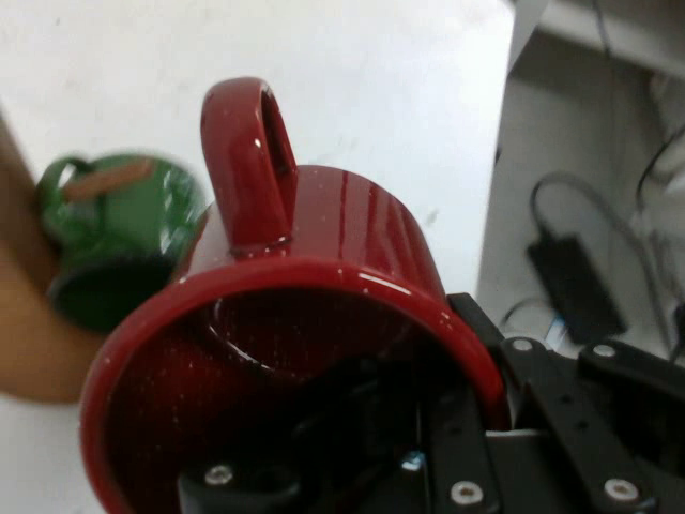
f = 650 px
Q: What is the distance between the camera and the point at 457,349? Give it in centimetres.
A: Roughly 13.4cm from the viewpoint.
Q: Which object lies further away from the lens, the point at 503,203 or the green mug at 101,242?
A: The more distant is the point at 503,203.
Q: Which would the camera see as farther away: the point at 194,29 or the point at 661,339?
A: It would be the point at 661,339.
